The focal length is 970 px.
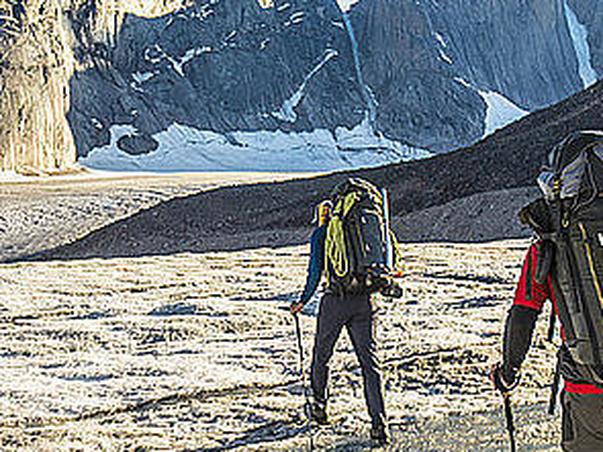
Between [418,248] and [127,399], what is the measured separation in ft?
56.5

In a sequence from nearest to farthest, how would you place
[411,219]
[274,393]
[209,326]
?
[274,393] < [209,326] < [411,219]

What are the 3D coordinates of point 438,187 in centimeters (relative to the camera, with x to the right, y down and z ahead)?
(592, -169, 4245)

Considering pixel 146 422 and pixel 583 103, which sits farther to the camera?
pixel 583 103

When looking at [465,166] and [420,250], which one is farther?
[465,166]

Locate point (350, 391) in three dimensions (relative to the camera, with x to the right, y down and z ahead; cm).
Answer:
(54, 184, 1090)

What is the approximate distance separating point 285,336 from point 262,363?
1.88 meters

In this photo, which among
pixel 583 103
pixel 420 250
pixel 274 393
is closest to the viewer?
pixel 274 393

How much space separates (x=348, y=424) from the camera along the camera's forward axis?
9.53 metres

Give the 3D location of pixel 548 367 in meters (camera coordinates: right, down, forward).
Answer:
(3.00, 1.71, 12.03)

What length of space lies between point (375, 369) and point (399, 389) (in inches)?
102

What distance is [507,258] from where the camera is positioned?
77.9 ft

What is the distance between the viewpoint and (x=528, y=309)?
490 cm

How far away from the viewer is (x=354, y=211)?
28.0ft

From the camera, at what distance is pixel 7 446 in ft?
30.0

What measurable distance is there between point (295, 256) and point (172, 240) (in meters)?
13.4

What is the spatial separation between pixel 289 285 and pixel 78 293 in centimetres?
442

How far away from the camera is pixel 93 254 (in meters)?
40.7

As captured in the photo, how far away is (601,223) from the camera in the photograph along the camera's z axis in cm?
452

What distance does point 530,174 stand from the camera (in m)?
40.4

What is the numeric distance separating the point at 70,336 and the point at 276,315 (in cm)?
351

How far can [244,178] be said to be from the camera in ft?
243

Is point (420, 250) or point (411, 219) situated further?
point (411, 219)
